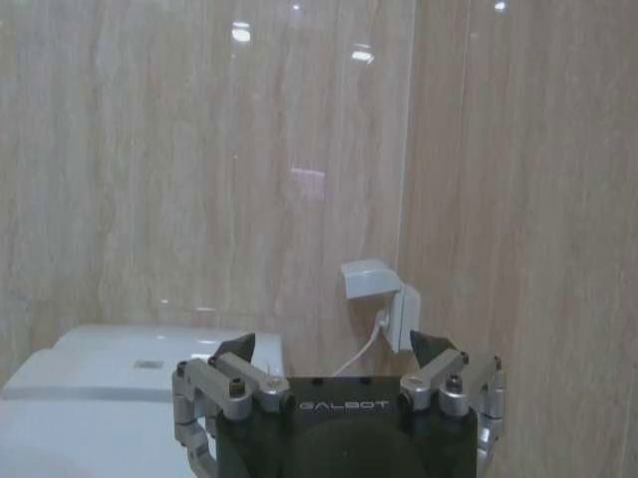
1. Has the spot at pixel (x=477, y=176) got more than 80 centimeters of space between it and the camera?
No.
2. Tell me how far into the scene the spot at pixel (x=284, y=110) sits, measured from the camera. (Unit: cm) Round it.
Its depth is about 77 centimeters.
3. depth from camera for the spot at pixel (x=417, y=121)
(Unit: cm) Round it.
The depth is 77 centimeters.
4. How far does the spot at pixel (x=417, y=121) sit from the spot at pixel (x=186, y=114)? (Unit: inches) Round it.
They're about 22 inches apart.
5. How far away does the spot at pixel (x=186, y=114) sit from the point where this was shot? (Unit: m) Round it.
It's 0.75 meters away.
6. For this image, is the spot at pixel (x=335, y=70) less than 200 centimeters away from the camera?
Yes.
